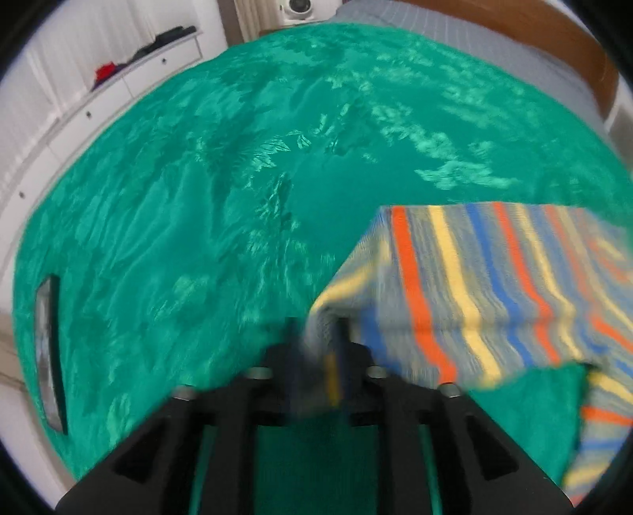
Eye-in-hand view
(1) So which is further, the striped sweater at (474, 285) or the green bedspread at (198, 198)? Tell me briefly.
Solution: The green bedspread sits farther back.
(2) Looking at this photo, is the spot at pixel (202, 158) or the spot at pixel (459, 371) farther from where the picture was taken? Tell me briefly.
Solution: I think the spot at pixel (202, 158).
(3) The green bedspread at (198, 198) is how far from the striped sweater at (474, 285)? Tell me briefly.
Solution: It's about 19.2 centimetres.
